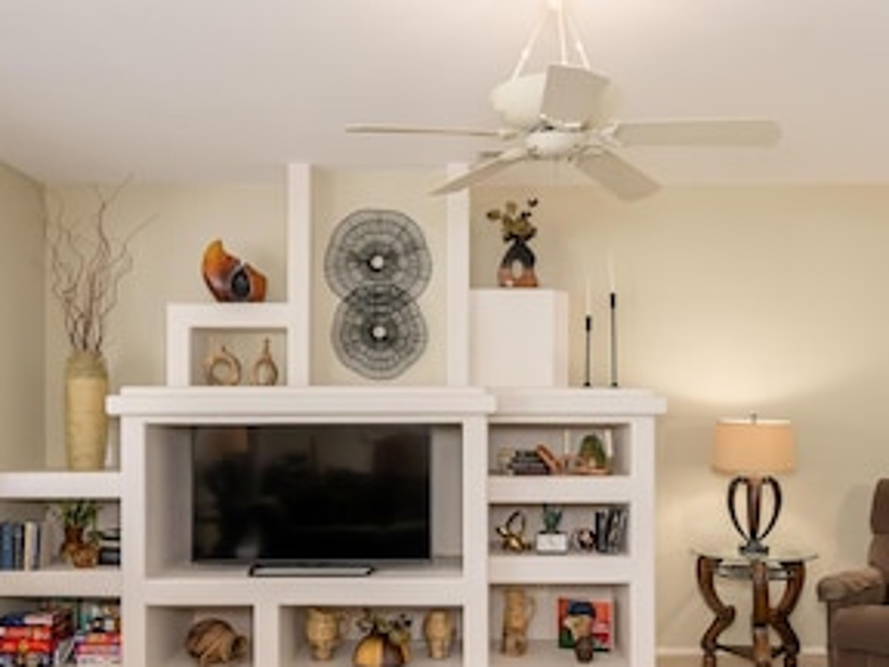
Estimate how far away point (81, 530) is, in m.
4.68
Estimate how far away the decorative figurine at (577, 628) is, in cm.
473.6
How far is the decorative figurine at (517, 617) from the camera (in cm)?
471.9
